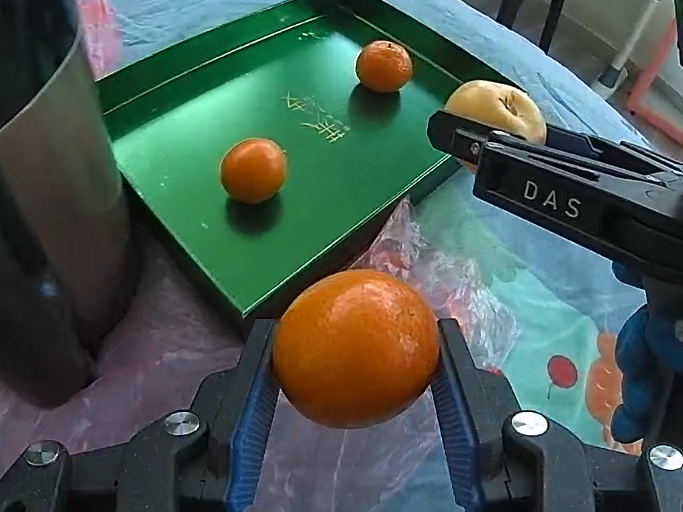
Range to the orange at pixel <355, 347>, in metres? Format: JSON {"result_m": 0.10}
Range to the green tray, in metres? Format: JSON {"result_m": 0.39}
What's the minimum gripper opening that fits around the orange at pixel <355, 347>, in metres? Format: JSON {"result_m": 0.04}
